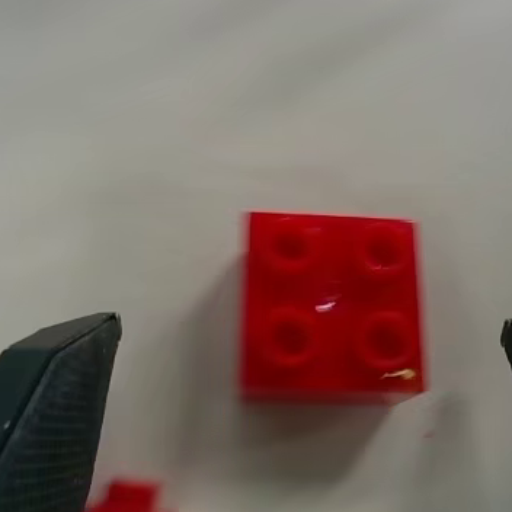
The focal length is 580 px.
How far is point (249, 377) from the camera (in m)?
0.100
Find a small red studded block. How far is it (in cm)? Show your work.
Position in the image: (332, 301)
Endpoints: (243, 305), (419, 311)
Apparent size = sqrt((419 - 243)^2 + (311 - 305)^2) = 176 px
Physical size: about 3.2 cm
Distance from the camera = focal length * physical size / apparent size = 580 * 3.2 / 176 = 10.5 cm
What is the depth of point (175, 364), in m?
0.114
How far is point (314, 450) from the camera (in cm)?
11.3
